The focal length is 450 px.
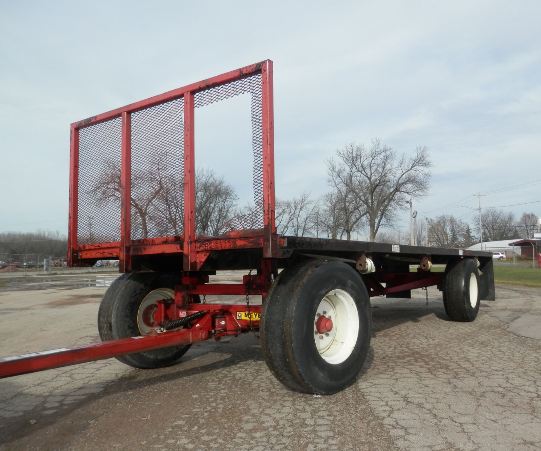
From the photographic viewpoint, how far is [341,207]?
1355cm

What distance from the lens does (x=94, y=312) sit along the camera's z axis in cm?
1002

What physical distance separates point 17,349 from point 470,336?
6166mm

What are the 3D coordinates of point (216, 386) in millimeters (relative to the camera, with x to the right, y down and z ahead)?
(-487, 1455, 4090)

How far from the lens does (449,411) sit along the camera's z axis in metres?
3.27

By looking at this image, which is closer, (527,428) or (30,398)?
(527,428)

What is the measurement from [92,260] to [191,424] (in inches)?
93.0

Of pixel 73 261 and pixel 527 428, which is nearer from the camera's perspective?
pixel 527 428

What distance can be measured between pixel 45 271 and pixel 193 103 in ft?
124

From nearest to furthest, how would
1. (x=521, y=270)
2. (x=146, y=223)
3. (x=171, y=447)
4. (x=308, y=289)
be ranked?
(x=171, y=447), (x=308, y=289), (x=146, y=223), (x=521, y=270)

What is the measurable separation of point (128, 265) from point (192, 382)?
126 cm

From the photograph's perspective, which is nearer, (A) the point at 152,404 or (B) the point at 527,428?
(B) the point at 527,428

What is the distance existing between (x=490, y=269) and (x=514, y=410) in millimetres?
5986

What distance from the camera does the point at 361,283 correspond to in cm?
416

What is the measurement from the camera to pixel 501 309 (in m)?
9.21

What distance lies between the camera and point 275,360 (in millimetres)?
3418

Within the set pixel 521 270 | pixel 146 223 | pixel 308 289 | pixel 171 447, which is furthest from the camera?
pixel 521 270

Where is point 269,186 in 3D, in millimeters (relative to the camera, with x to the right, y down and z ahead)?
(-8, -299, 3453)

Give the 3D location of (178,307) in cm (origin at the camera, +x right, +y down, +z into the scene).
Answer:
(-97, 86, 477)

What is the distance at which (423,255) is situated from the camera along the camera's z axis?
6.38 metres

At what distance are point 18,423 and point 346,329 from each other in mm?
2696

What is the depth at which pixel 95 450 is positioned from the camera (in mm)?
2793

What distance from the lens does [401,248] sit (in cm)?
520
